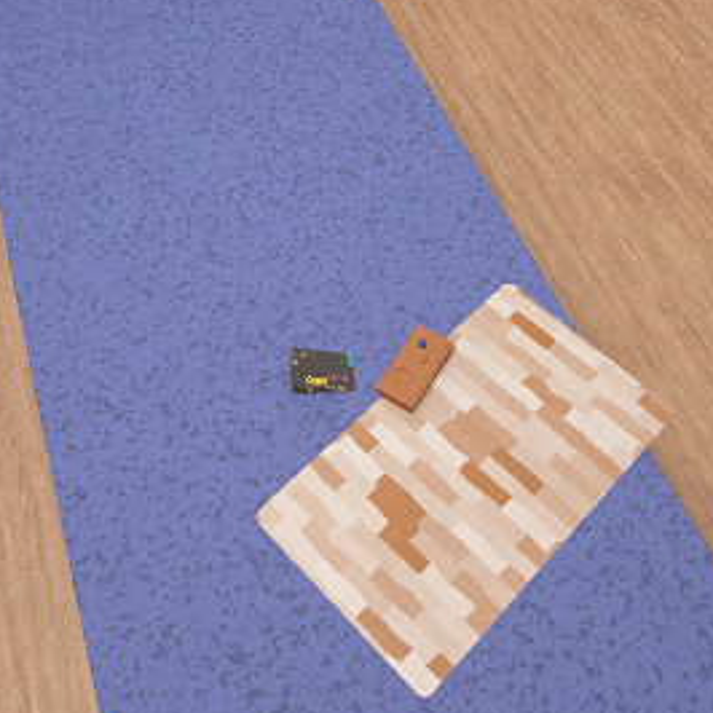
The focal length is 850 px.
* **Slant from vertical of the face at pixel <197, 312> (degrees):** 90 degrees
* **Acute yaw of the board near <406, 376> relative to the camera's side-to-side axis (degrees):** 57 degrees
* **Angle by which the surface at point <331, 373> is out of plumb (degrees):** 71 degrees
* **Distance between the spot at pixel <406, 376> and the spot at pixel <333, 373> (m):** 0.084 metres
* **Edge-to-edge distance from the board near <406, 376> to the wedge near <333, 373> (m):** 0.024 metres
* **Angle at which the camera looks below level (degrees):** 62 degrees
